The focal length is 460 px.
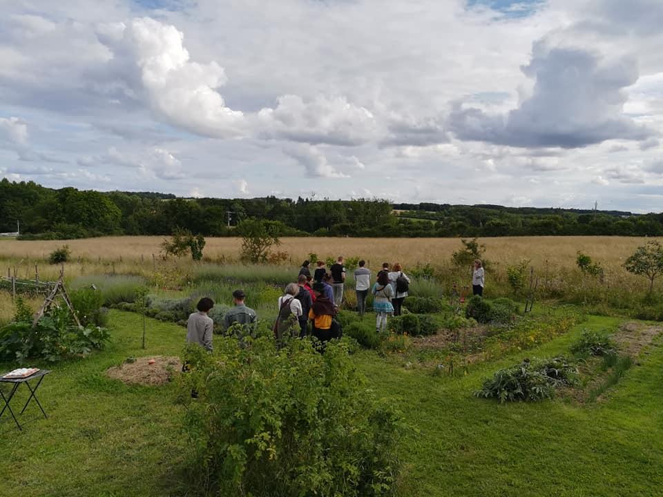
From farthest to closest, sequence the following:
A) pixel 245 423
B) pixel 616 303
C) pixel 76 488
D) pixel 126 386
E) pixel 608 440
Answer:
1. pixel 616 303
2. pixel 126 386
3. pixel 608 440
4. pixel 76 488
5. pixel 245 423

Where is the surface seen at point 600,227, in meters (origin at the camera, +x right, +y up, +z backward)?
(32.03, 2.51, -54.22)

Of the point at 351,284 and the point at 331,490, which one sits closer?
the point at 331,490

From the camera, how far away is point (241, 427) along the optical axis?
394 centimetres

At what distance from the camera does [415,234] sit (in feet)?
185

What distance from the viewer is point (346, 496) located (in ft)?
13.9

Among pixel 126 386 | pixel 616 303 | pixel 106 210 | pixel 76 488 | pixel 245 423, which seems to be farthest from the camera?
pixel 106 210

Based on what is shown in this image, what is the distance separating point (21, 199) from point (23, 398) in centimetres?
8813

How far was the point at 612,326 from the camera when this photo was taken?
1241 centimetres

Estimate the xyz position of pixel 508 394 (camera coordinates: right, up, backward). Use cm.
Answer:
(277, -229, -713)

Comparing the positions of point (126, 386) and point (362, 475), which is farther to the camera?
point (126, 386)

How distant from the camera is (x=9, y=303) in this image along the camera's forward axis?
11.9m

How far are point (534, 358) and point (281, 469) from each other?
584 cm

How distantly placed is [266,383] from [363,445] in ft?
3.98

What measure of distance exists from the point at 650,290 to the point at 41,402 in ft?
56.9

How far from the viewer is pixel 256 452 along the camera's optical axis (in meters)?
3.79

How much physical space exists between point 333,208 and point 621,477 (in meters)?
69.8

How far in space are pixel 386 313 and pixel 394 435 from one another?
6.43 m

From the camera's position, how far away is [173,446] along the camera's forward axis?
18.8 feet

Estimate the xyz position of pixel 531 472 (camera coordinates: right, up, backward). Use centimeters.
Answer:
(228, -256, -520)

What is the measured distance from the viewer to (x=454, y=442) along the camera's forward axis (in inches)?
232

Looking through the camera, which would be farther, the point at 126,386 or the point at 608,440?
the point at 126,386

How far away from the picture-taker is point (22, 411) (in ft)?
21.8
